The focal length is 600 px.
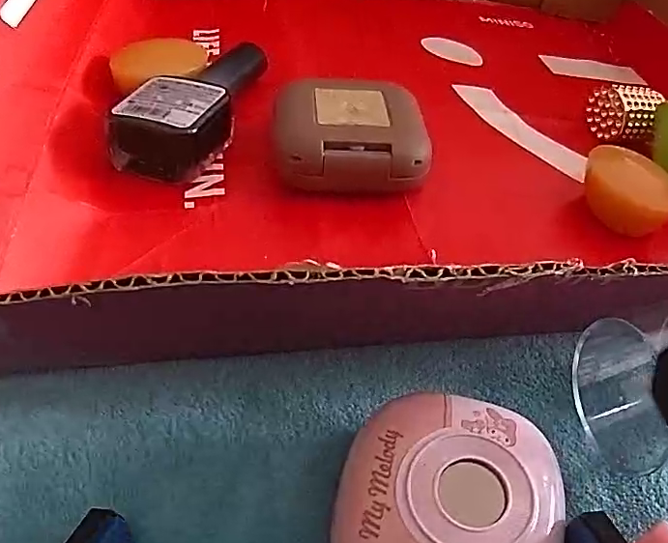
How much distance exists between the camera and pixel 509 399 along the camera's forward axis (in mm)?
143

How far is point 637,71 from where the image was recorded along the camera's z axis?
31.0 cm

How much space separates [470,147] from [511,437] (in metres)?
0.131

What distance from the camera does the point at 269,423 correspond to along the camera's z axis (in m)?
0.131

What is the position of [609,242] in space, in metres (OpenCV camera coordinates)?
(0.093, -0.012, 0.188)

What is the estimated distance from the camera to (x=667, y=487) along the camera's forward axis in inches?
5.03

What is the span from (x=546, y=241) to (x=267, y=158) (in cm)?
9.5

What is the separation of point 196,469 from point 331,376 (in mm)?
40

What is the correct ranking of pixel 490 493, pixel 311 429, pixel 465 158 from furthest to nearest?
pixel 465 158 → pixel 311 429 → pixel 490 493

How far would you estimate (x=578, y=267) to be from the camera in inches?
4.64

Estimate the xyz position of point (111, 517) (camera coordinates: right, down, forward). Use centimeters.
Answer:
(-4.3, 4.5, 10.0)

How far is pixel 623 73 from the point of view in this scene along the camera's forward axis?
30.4cm

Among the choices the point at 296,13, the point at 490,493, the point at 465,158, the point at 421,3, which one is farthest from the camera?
the point at 421,3

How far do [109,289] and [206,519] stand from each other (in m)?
0.051

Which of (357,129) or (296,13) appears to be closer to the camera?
(357,129)

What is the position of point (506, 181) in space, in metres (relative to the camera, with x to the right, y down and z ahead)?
(0.060, -0.033, 0.202)

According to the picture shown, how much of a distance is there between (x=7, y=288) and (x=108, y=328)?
0.039 m

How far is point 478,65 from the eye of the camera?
0.274 m

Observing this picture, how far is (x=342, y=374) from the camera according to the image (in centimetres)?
14.3

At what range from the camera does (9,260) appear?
138mm

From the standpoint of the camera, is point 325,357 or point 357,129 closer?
point 325,357

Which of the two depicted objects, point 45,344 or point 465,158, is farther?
point 465,158

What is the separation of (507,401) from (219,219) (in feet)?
0.314
